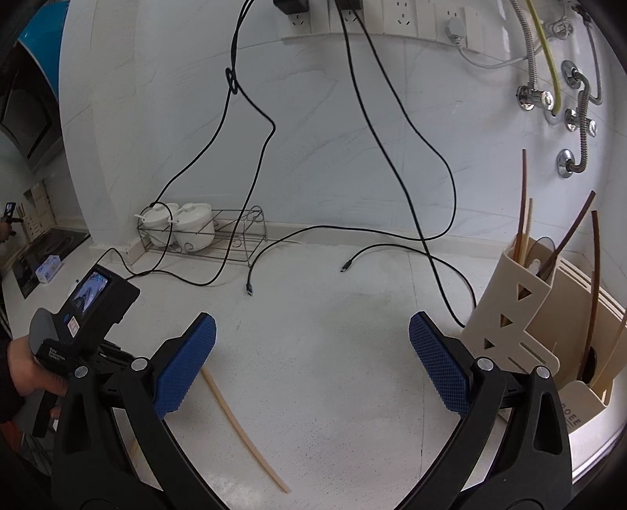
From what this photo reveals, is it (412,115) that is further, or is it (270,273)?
(270,273)

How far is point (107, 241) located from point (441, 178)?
0.77m

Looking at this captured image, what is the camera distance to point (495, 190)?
1.161 ft

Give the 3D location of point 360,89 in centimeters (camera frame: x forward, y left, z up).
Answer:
(32.6, -8.0, 25.7)

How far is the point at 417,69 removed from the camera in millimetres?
281

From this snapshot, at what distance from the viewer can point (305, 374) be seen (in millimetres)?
257

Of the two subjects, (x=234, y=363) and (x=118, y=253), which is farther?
(x=118, y=253)

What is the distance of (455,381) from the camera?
64 millimetres

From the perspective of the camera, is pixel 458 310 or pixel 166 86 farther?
pixel 166 86

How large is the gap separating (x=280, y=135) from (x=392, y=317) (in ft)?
1.17

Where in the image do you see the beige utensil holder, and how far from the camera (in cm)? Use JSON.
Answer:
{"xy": [506, 310], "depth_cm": 15.8}

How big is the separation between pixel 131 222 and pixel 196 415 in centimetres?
46.8

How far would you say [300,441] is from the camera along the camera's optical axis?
18.6 centimetres

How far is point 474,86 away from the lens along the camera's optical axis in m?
0.27

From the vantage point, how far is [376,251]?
46.4 cm

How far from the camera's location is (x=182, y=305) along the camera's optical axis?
13.99 inches

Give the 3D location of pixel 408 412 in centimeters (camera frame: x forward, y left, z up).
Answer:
(20.2, -10.5, -18.1)

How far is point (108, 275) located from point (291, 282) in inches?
11.22
